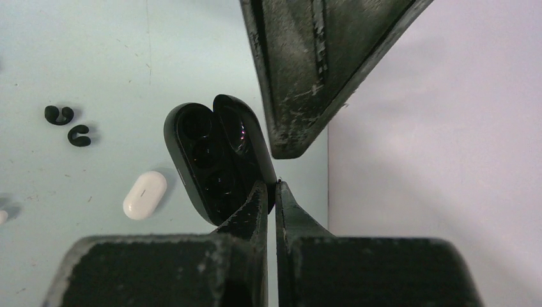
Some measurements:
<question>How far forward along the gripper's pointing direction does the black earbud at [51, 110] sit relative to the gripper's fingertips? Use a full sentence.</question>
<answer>For the fingertips to be even with the black earbud at [51, 110], the arm must advance 6.0 inches.</answer>
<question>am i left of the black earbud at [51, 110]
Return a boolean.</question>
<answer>False</answer>
